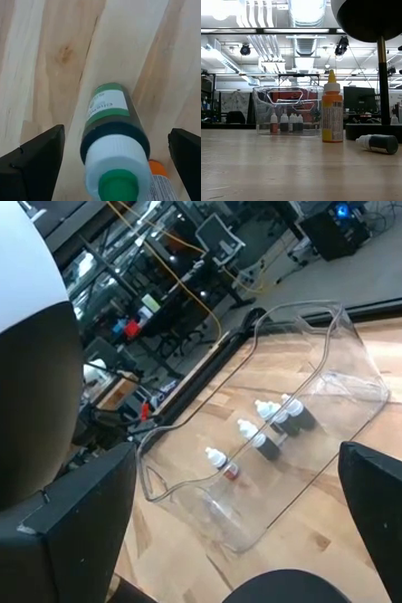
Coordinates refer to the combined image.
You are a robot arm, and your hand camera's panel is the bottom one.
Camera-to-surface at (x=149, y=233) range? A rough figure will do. about 414 cm
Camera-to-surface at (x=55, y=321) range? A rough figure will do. about 13 cm
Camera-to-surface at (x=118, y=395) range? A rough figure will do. about 176 cm
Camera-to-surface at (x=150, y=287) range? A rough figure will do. about 420 cm
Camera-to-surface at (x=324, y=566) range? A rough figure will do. about 27 cm
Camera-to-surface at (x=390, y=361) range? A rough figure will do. about 39 cm
